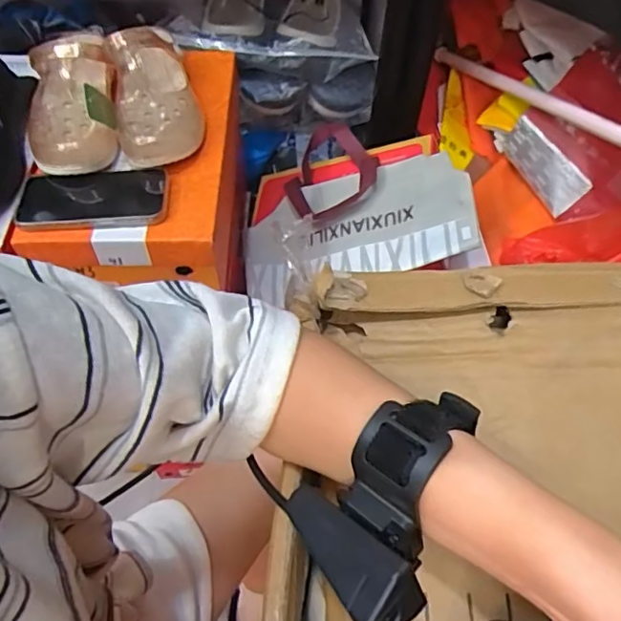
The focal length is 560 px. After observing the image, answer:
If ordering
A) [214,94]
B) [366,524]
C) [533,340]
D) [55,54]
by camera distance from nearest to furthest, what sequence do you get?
[366,524]
[533,340]
[55,54]
[214,94]

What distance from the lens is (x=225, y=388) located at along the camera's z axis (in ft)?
0.887

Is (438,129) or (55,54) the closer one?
(55,54)

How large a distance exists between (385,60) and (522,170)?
243 mm

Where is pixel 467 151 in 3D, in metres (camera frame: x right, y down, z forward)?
(0.246, -0.249, 0.879)

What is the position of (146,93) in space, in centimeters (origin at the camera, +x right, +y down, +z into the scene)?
(-17.0, -22.5, 58.1)

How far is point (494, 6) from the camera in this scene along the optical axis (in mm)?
840

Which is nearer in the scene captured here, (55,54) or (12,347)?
(12,347)

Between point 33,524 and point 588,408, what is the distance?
1.008ft

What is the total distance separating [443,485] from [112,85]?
60.2cm

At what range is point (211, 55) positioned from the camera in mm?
709

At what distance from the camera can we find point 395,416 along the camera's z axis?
246 millimetres

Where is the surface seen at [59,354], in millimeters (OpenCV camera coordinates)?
(-101, 18, 227)

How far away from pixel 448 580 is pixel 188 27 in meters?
0.695

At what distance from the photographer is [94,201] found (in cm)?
60.5

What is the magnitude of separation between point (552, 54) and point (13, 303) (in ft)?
2.714

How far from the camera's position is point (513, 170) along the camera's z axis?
2.630 ft

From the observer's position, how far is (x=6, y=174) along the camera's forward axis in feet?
1.898

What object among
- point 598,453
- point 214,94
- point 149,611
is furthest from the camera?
point 214,94

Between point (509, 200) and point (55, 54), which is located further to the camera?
point (509, 200)

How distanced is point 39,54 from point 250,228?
32.3 cm

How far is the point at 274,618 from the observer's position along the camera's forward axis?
0.857ft

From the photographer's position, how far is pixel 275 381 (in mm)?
272
